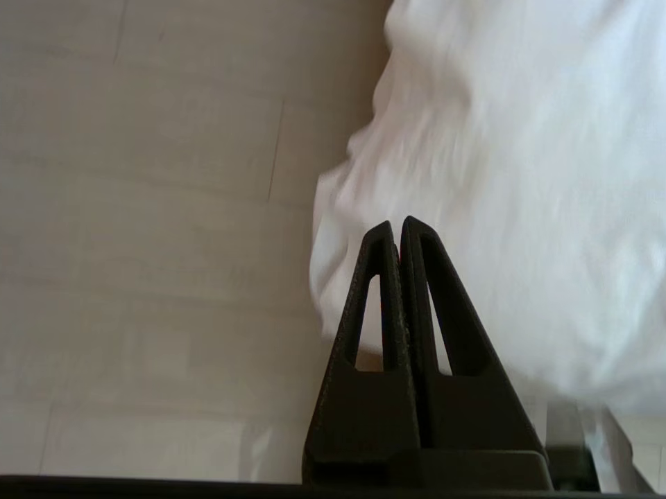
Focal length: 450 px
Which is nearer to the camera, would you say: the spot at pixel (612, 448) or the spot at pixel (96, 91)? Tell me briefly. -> The nearer one is the spot at pixel (612, 448).
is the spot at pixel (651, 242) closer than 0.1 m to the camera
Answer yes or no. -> No.
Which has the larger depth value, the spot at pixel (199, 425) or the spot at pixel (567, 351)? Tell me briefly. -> That's the spot at pixel (199, 425).
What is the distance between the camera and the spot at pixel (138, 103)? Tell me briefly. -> Roughly 0.807 m.
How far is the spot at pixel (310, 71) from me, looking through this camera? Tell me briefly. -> Somewhere near 0.859 m.
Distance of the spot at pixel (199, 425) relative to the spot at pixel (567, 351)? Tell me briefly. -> Best guess: 0.676 m.
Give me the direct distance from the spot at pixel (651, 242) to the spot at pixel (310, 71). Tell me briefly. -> Looks like 0.706 m.
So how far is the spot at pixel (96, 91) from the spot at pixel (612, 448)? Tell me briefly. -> About 1.008 m.
